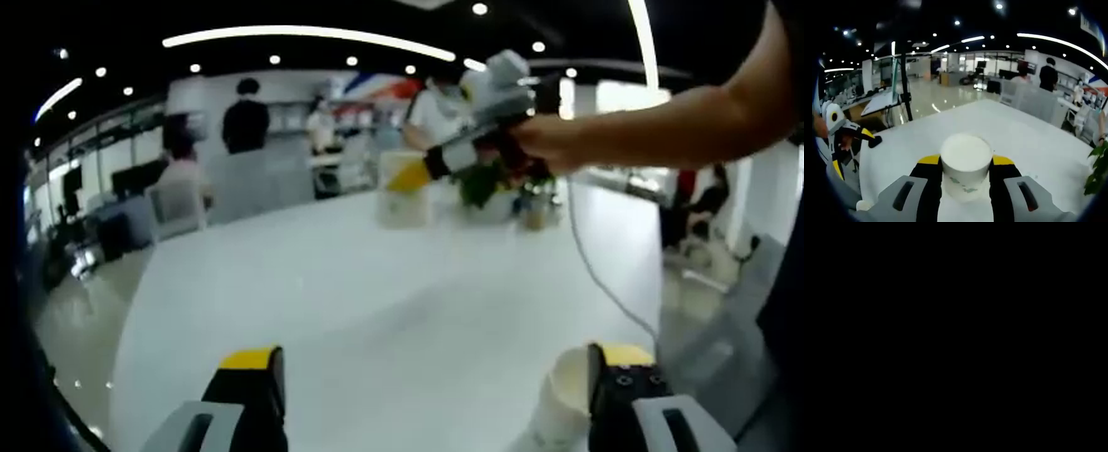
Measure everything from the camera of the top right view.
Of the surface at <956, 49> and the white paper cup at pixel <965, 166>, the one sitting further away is the surface at <956, 49>.
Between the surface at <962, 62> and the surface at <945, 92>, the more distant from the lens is the surface at <962, 62>.
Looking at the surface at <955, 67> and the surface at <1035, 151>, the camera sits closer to the surface at <1035, 151>.
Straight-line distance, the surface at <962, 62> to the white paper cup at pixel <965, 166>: 6.42 m.
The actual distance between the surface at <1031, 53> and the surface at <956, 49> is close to 4.41 m.
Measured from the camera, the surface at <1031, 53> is 3.18 m away.
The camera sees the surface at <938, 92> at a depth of 4.19 m.
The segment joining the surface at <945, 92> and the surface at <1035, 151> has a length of 4.27 m.
